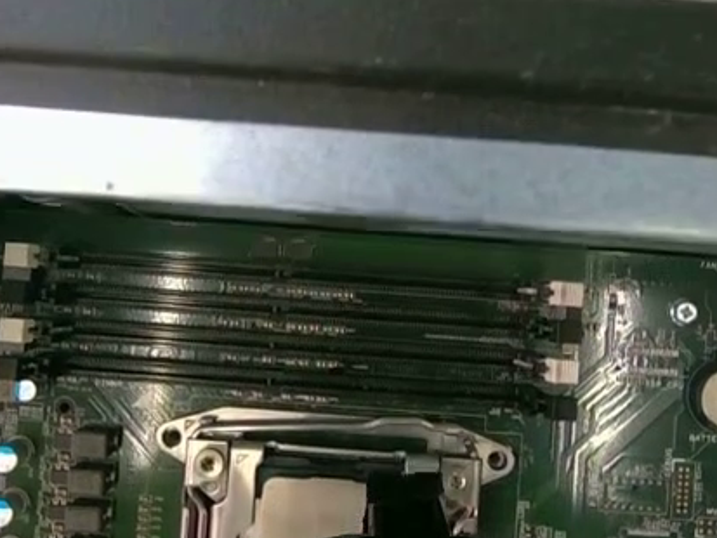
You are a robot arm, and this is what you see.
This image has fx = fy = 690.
Question: What's the range from the camera to the cpu seen at (299, 518)?
[A] 0.631 meters [B] 1.143 meters [C] 0.349 meters [D] 0.193 meters
Answer: D

Question: Report the depth value at the spot at pixel (252, 462).
[A] 0.090 meters [B] 0.019 meters [C] 0.194 meters [D] 0.042 meters
Answer: C

Question: Which is the far one, the cover seen at (233, 498) or the spot at pixel (59, 28)?
[A] the cover seen at (233, 498) [B] the spot at pixel (59, 28)
Answer: A

Question: depth check: the spot at pixel (361, 325) vs the case wall seen at (334, 23), which is farther
[A] the case wall seen at (334, 23) [B] the spot at pixel (361, 325)
Answer: B

